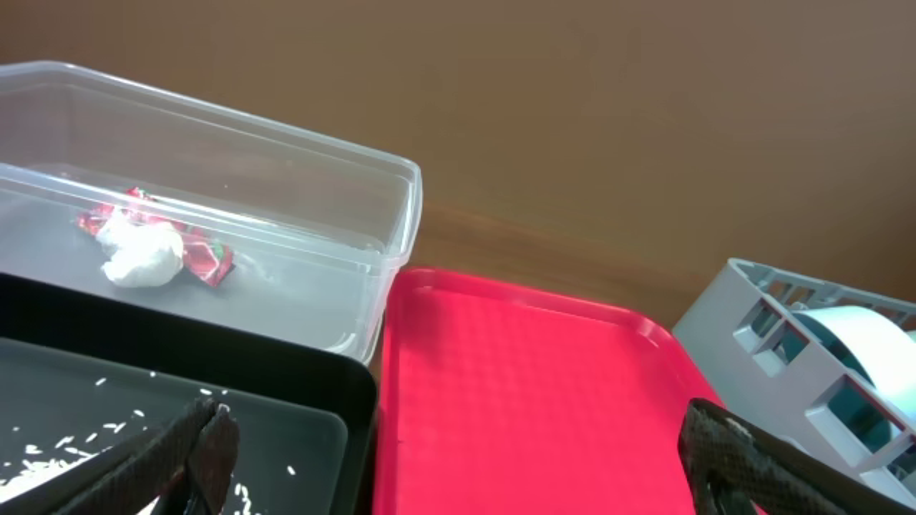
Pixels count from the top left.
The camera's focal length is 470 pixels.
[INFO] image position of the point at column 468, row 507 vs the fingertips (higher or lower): lower
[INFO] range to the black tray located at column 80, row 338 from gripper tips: 28.1 cm
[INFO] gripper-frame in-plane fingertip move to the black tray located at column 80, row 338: left: 22.1 cm and down: 8.8 cm
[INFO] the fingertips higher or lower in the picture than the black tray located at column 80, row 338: lower
